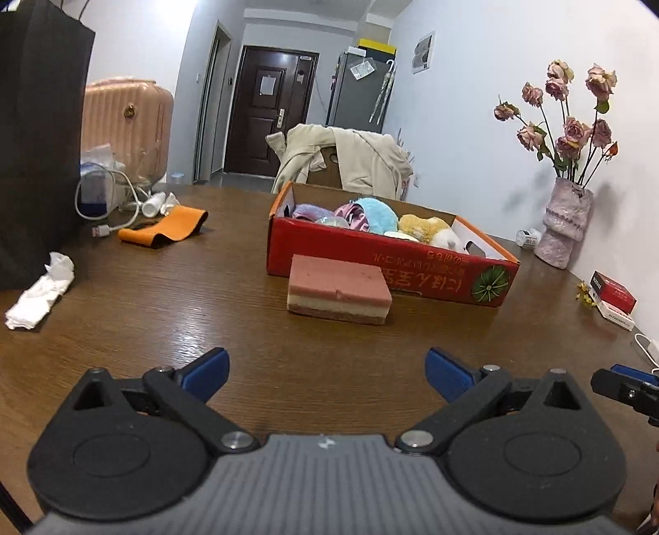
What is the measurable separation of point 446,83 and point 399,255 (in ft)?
5.872

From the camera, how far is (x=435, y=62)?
1.667 metres

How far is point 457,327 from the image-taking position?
324 millimetres

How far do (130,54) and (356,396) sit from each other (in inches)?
125.56

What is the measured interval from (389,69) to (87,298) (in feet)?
10.564

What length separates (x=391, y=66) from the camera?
2531 mm

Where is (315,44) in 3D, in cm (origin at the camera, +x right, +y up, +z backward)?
(-19.9, 346.5, -368.9)

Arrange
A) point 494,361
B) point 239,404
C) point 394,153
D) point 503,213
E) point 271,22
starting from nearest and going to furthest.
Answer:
point 239,404 < point 494,361 < point 503,213 < point 394,153 < point 271,22

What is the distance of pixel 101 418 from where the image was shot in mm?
54

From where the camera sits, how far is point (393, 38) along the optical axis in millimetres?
2654

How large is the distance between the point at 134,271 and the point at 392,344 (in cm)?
28.7

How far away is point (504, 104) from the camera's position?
0.710 m

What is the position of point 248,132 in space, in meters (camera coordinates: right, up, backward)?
(-1.225, 2.190, -4.277)

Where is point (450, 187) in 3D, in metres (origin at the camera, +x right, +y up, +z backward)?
(0.646, 0.460, -1.492)

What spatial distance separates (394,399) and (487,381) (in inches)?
5.75

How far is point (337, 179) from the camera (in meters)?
1.196

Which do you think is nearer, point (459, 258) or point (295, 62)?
point (459, 258)

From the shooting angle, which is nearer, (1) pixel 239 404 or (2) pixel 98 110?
(1) pixel 239 404

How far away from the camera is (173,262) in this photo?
1.086 feet

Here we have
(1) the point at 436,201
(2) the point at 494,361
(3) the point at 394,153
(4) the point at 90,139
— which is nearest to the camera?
(2) the point at 494,361

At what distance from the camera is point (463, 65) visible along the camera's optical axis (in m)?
1.312

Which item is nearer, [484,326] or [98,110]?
[484,326]

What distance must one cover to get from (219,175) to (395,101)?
2908 mm
